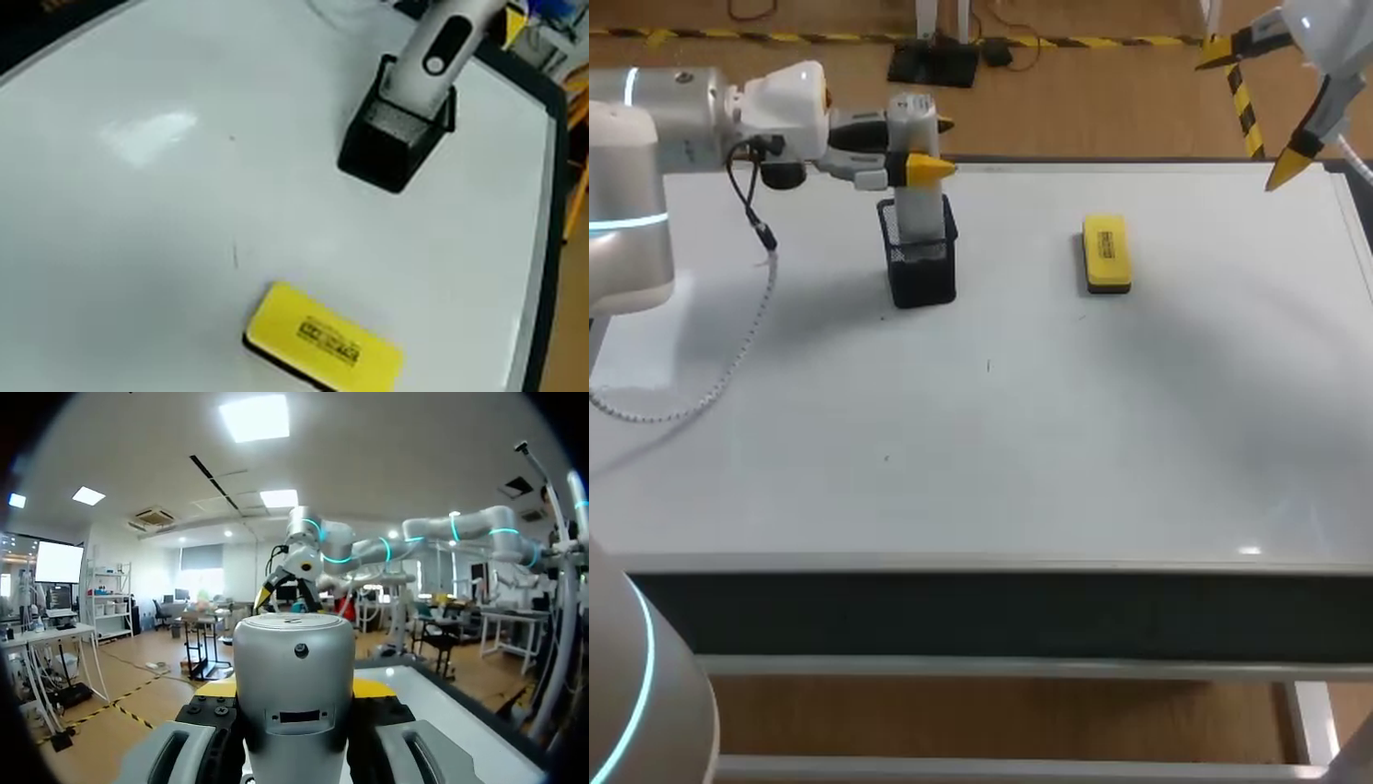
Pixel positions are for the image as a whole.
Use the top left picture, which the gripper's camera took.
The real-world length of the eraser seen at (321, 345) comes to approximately 11 cm.
